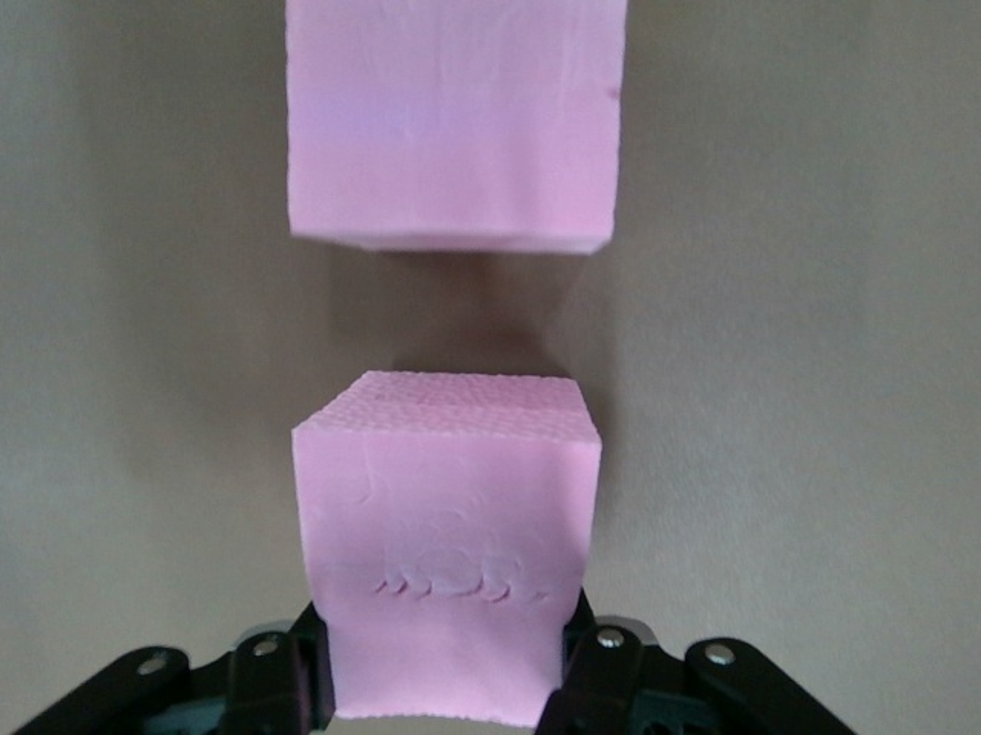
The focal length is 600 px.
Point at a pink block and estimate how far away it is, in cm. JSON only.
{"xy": [448, 486], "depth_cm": 11.1}
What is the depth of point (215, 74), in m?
0.169
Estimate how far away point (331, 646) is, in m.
0.120
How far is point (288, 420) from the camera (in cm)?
18.3
